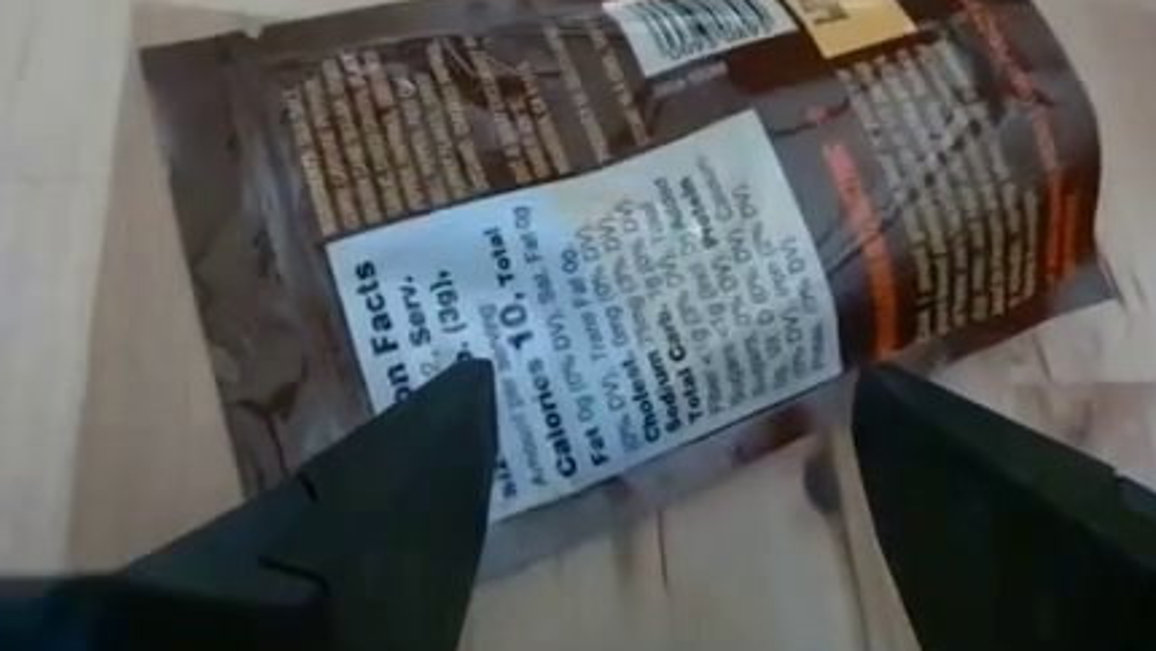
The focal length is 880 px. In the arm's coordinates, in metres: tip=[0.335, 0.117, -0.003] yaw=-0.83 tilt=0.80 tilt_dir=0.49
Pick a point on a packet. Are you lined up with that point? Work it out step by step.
Packet: at (694, 184)
Going straight down, the gripper lands at: (685, 407)
Offset right in the image ≈ 0.000 m
Offset up in the image ≈ 0.028 m
Image right, in the arm's axes = (cos(yaw), sin(yaw)) = (cos(-0.83), sin(-0.83)) = (0.675, -0.738)
Image up, in the arm's axes = (-sin(yaw), cos(yaw)) = (0.738, 0.675)
Move = offset right * image right + offset up * image up = 0.000 * (0.675, -0.738) + 0.028 * (0.738, 0.675) = (0.021, 0.019) m
Goal = tip + move = (0.335, 0.117) + (0.021, 0.019) = (0.356, 0.136) m
Distance to move = sqrt(0.021^2 + 0.019^2) = 0.028 m
Lined up (within 0.02 m)? 0.028 >= 0.02, so no
